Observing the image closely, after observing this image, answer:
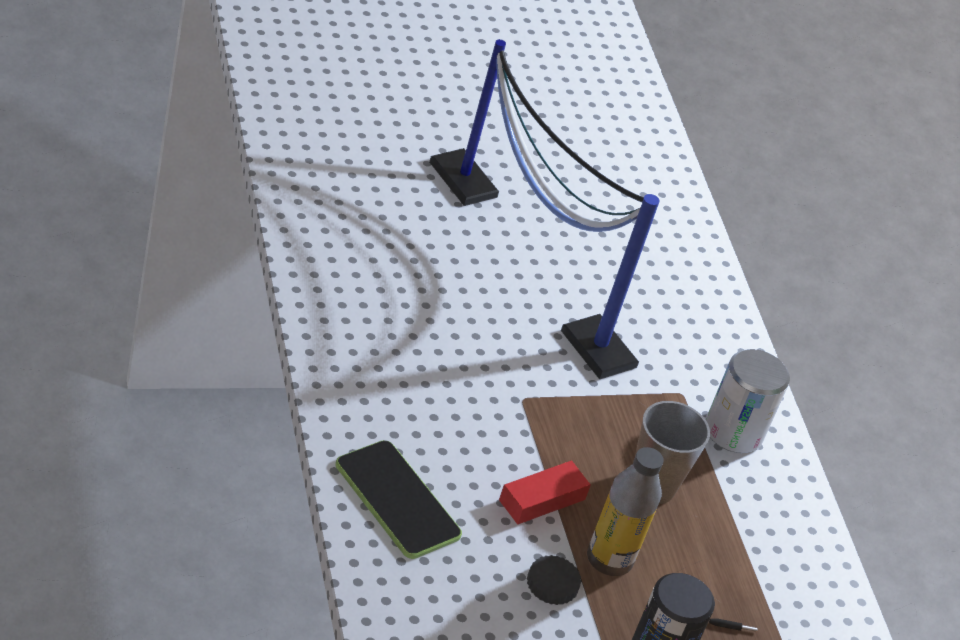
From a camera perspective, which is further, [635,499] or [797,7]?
[797,7]

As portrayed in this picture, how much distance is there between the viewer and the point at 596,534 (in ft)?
8.003

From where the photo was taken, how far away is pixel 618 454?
8.499 feet

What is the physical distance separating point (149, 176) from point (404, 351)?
165.7 cm

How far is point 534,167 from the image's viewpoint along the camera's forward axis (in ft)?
8.960

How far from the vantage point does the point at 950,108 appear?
489.2 cm

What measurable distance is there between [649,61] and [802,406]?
45.00 inches

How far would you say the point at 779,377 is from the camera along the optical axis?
2582 mm

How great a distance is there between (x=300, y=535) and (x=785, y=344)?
110.0cm

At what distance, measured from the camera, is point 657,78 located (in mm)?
3135

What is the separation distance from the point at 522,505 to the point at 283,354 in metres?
0.353

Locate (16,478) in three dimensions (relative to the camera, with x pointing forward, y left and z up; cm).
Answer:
(359.2, 75.3, -25.7)

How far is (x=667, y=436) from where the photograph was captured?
2552mm

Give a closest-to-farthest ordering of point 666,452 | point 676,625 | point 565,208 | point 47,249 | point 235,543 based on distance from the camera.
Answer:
point 676,625 → point 666,452 → point 565,208 → point 235,543 → point 47,249

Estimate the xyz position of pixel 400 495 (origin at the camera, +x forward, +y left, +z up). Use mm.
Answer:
(2464, 89, -195)

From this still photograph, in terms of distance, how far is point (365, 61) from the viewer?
9.910ft

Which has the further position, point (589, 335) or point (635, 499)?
point (589, 335)
